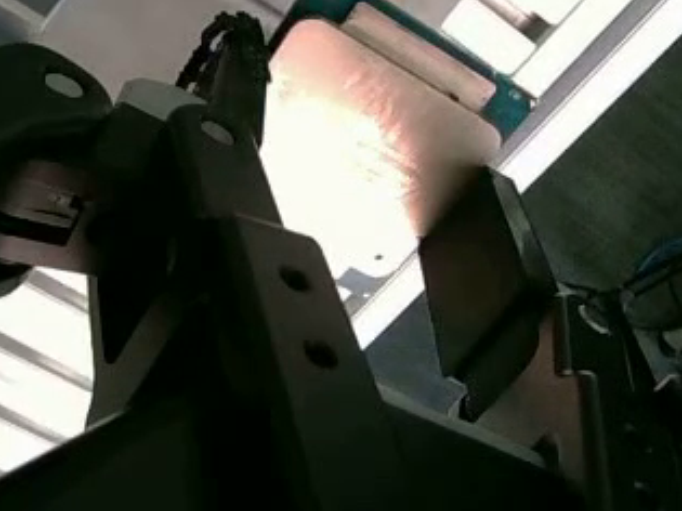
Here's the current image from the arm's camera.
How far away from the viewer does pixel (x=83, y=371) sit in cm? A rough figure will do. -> about 38 cm
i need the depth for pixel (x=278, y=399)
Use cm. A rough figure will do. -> about 8 cm
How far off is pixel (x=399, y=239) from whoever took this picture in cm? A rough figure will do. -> about 16 cm
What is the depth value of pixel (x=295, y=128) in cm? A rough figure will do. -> about 15 cm
